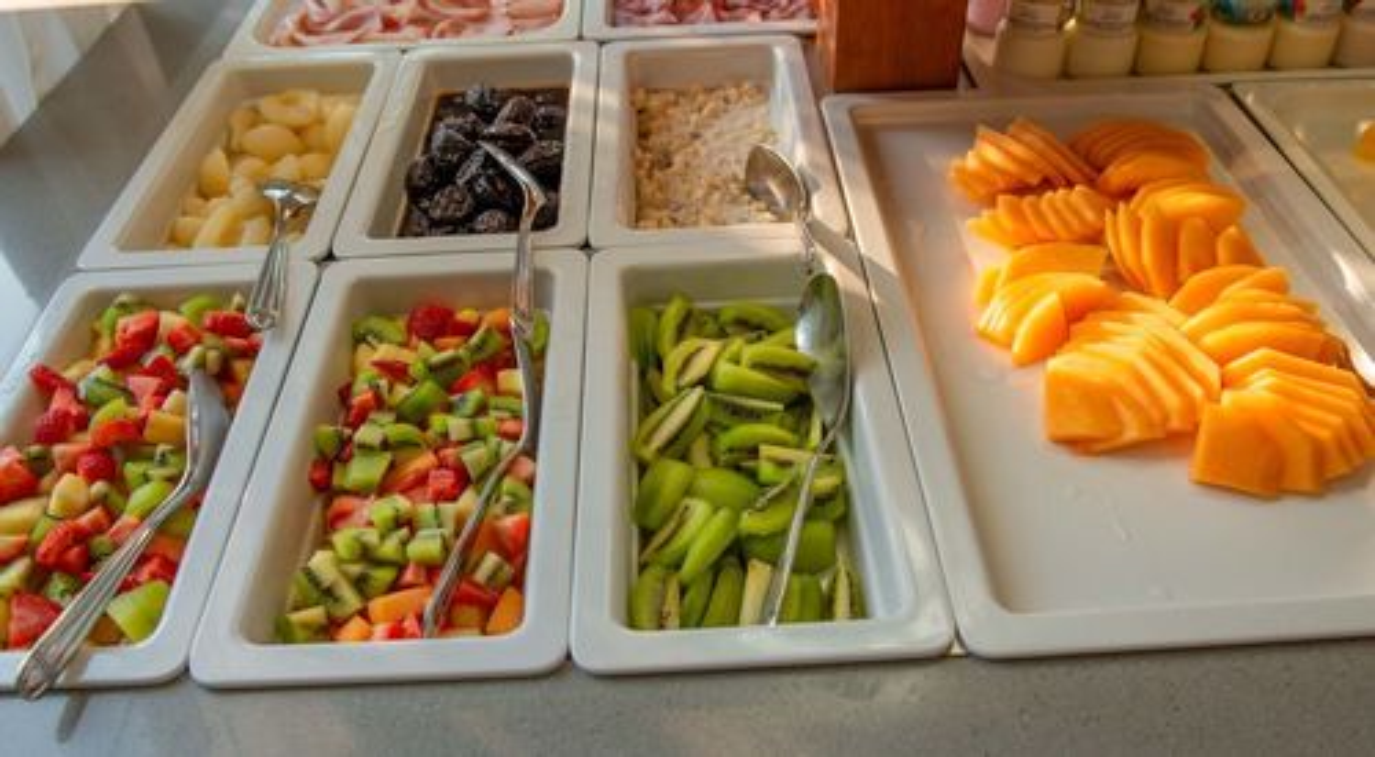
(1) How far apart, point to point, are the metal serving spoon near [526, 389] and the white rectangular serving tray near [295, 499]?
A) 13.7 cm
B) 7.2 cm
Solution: A)
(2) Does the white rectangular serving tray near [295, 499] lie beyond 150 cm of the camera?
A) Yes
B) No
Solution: B)
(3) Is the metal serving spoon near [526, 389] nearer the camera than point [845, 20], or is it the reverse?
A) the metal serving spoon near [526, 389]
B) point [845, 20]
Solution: A)
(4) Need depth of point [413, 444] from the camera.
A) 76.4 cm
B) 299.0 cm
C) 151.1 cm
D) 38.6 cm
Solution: A)
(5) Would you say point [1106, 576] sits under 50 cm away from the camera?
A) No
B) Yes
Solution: A)
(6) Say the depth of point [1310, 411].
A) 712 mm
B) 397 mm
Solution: A)
